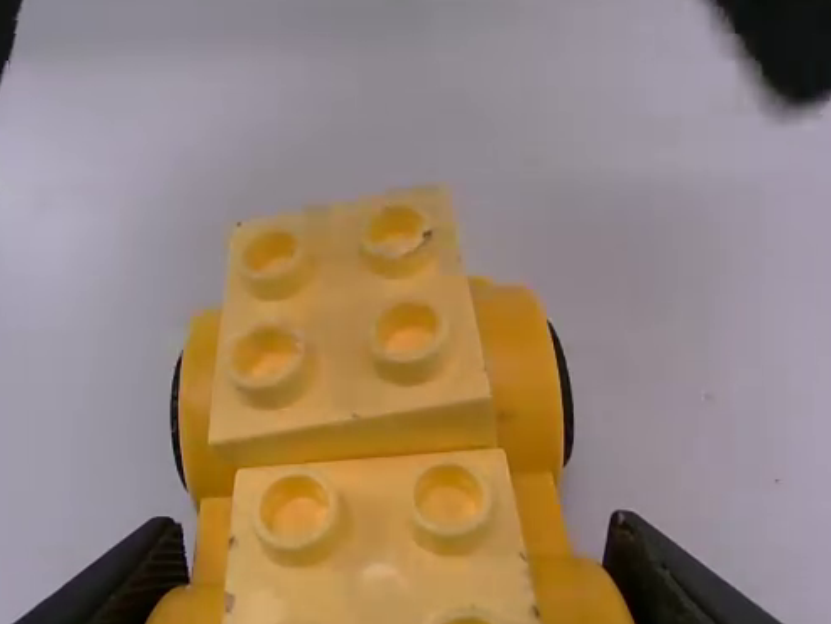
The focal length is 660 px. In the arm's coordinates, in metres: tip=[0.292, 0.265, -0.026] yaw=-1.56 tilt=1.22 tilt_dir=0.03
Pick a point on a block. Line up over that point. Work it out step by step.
Block: at (379, 589)
Spot straight below the gripper: (392, 552)
Gap right in the picture ≈ 0.001 m
Gap up in the picture ≈ -0.015 m
Picture right, in the arm's axes = (cos(yaw), sin(yaw)) = (cos(-1.56), sin(-1.56)) = (0.011, -1.000)
Picture up, in the arm's axes = (-sin(yaw), cos(yaw)) = (1.000, 0.011)
Move = gap right × picture right + gap up × picture up = 0.001 × (0.011, -1.000) + (-0.015) × (1.000, 0.011) = (-0.015, -0.001) m
Target = tip + move = (0.292, 0.265) + (-0.015, -0.001) = (0.277, 0.264) m
Length of the move = √((-0.015)² + (-0.001)²) = 0.015 m
Lined up already (within 0.02 m)? 0.015 < 0.02, so yes
